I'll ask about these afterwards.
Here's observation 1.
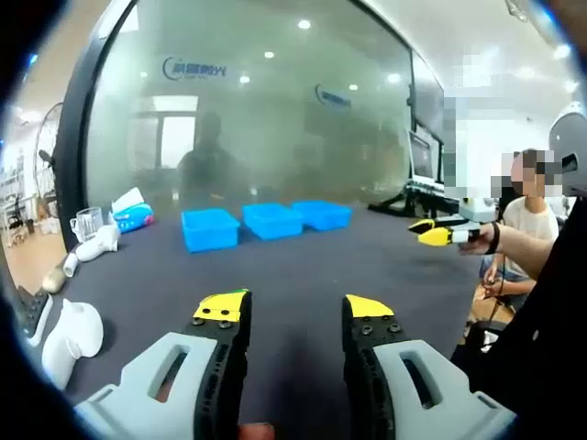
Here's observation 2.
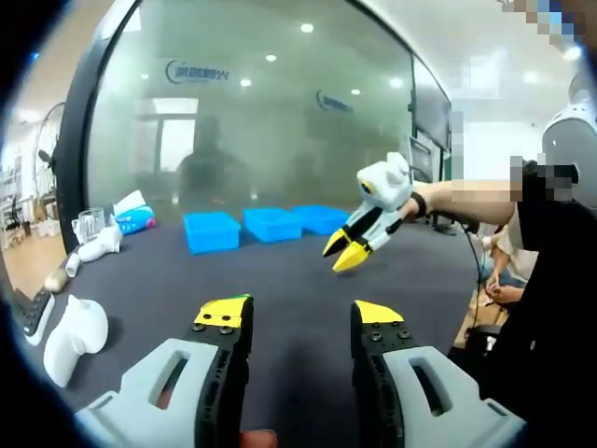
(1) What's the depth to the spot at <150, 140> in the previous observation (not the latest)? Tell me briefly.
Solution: Maybe 45.4cm.
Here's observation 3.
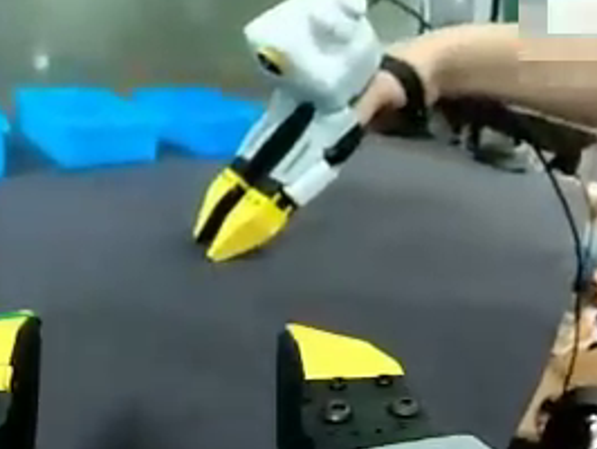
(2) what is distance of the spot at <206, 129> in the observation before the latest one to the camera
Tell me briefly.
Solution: The camera is 55.9cm from the spot at <206, 129> in the observation before the latest one.
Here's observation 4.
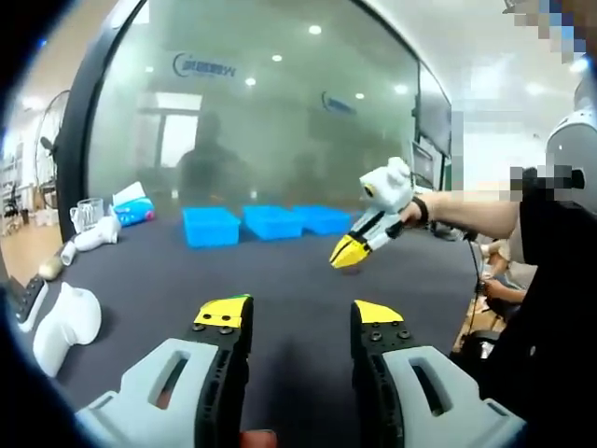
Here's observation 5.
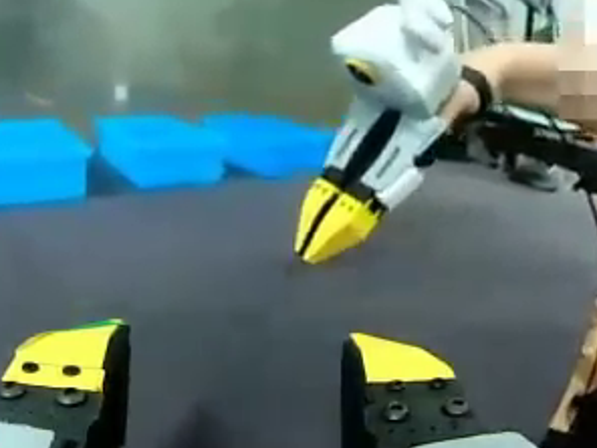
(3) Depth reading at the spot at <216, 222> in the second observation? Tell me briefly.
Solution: Roughly 48.8cm.
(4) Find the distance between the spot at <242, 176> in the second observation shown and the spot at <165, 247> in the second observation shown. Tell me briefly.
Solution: Around 38.6cm, point to point.
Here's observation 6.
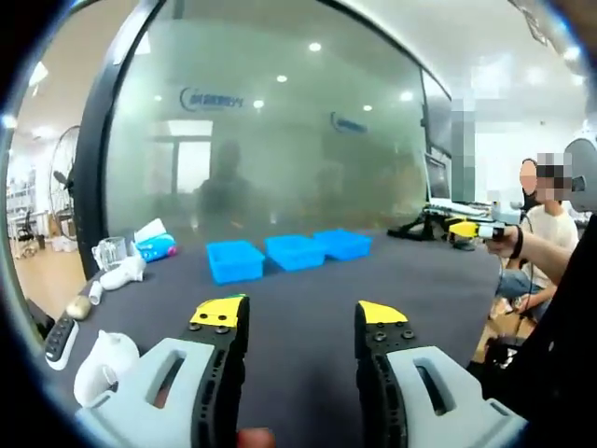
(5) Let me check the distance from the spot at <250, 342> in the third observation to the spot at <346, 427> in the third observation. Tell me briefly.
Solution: Estimated: 17.7cm.
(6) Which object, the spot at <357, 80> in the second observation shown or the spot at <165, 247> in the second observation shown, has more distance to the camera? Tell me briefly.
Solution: The spot at <357, 80> in the second observation shown sits farther back.
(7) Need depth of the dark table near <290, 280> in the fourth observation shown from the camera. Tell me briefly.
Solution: Depth: 29.9cm.
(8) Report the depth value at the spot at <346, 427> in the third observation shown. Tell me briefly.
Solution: Estimated at 7.9cm.
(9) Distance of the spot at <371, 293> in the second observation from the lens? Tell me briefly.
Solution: 27.8cm from the camera.
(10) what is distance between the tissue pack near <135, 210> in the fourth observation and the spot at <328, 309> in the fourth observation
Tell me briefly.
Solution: That's roughly 54.5cm.
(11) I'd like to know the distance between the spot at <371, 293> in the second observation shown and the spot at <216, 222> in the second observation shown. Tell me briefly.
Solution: Around 41.0cm.
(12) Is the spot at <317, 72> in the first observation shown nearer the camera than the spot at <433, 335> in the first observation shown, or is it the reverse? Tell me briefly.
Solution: The spot at <433, 335> in the first observation shown, it seems.
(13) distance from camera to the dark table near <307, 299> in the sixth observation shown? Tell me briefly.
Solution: It's about 34.7cm away.
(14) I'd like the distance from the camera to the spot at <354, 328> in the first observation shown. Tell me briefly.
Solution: Close to 7.1cm.
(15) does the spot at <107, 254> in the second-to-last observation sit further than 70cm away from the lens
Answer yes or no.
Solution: No.
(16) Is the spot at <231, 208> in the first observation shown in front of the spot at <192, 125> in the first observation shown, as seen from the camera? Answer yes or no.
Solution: No.
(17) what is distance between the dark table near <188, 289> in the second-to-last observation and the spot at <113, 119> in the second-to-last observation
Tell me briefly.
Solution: Estimated: 35.9cm.
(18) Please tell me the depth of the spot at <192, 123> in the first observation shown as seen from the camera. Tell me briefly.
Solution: Looks like 51.8cm.
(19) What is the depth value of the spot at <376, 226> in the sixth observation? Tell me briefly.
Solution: Estimated at 103.4cm.
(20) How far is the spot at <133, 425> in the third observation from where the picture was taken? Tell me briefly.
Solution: About 17.8cm.
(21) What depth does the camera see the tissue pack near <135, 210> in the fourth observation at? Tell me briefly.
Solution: Approximately 39.9cm.
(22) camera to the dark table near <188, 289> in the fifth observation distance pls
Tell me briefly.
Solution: Looks like 28.2cm.
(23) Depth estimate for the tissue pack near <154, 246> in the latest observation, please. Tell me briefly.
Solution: Maybe 44.7cm.
